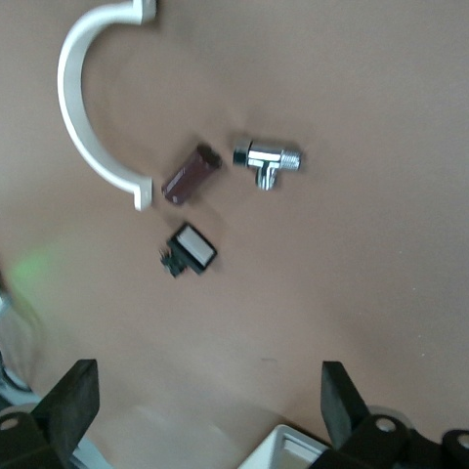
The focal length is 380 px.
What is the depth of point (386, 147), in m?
0.307
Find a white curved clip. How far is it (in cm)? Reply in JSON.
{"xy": [72, 102], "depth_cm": 36.5}
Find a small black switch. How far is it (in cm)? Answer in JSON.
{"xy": [191, 250], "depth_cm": 39.2}
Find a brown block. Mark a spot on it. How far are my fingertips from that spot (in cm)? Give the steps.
Where the fingertips would meet: at (209, 381), depth: about 16.4 cm
Brown block: at (191, 173), depth: about 34.6 cm
Forward = object depth - fingertip depth = 34.6 - 16.4 = 18.2 cm
Right of the fingertips: about -2.9 cm
Down from the fingertips: about -12.2 cm
Straight-line distance = sqrt(forward^2 + right^2 + down^2) = sqrt(18.2^2 + (-2.9)^2 + (-12.2)^2) = 22.1 cm
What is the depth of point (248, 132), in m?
0.339
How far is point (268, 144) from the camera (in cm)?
33.8
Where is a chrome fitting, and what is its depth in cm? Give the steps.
Position in the image: (269, 162)
Opposite edges: (261, 189), (270, 144)
Span in pixels = sqrt((270 - 261)^2 + (189 - 144)^2) = 46 px
Physical span: about 4.0 cm
Depth = focal length * physical span / span in pixels = 380 * 4.0 / 46 = 33.0 cm
